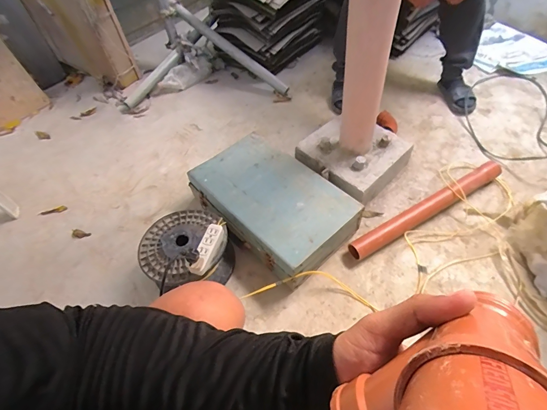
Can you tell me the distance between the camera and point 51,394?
259 millimetres

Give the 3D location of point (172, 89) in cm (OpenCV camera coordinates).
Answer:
(-48.6, -55.5, 152.0)

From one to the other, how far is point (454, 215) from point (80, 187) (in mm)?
1319

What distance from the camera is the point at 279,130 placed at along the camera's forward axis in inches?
51.74

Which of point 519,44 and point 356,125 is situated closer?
point 356,125

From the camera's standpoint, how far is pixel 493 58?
152.2cm

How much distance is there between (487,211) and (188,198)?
3.288 feet

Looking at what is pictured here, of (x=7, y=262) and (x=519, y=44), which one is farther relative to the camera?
(x=519, y=44)

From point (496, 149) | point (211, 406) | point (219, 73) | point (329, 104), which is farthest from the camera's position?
point (219, 73)

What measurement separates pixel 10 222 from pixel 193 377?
119.9 cm

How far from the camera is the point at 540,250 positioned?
0.869 meters

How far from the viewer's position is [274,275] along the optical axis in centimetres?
91.9

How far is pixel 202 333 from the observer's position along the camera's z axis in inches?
11.32

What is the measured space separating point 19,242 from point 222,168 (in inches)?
28.11

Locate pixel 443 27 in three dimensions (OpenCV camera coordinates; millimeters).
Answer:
(665, -696, 1233)

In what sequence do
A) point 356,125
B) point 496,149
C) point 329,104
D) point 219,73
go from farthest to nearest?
point 219,73, point 329,104, point 496,149, point 356,125

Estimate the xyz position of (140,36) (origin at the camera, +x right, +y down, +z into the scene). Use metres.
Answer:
(-0.899, -1.142, 2.144)

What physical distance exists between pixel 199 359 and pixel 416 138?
1.240 m

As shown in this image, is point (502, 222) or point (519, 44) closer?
point (502, 222)

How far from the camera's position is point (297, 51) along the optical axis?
5.341ft

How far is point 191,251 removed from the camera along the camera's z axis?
0.758 metres

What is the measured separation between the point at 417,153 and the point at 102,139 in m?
1.278

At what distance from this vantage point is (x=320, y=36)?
170.7cm
